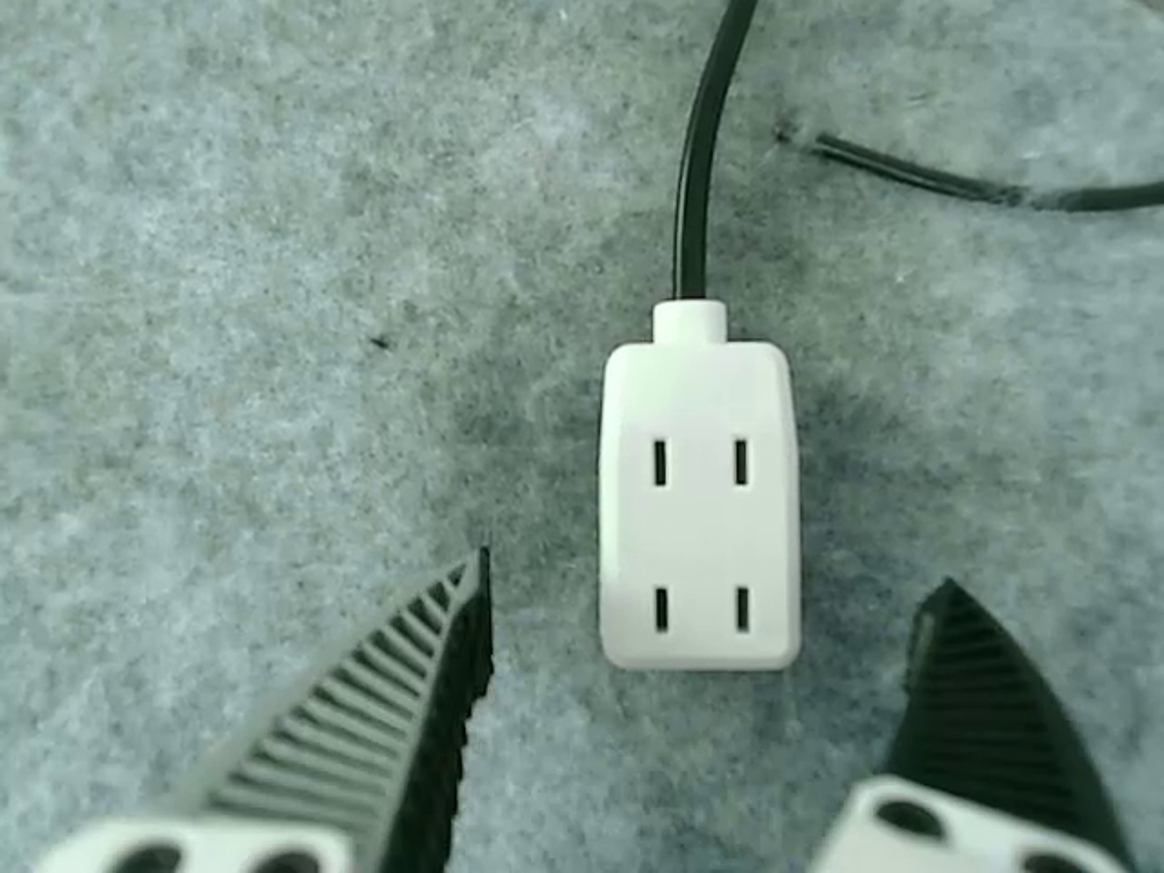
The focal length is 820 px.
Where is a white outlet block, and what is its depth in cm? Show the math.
Location: (701, 504)
Endpoints: (700, 301), (700, 668)
Size in pixels = 668 - 301 = 367 px
Actual size ≈ 5.2 cm
Distance from the camera = focal length * actual size / size in pixels = 820 * 5.2 / 367 = 11.6 cm
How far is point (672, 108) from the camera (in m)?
0.14
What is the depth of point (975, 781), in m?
0.08
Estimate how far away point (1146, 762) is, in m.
0.14
